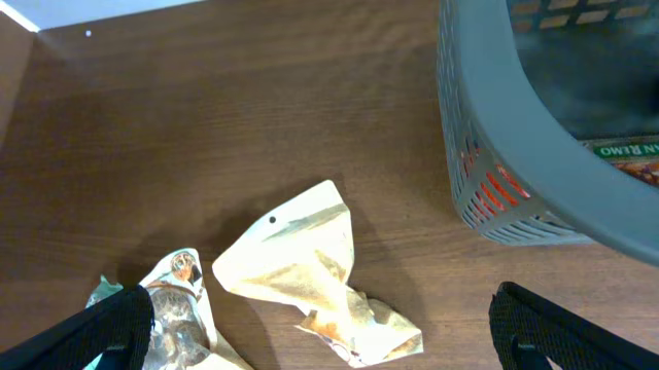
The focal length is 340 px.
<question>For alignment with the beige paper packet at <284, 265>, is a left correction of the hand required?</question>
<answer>yes</answer>
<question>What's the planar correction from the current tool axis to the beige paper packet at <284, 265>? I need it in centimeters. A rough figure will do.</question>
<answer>left 5, down 15</answer>
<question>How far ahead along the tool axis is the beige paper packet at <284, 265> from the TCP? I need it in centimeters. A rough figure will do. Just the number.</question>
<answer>20</answer>
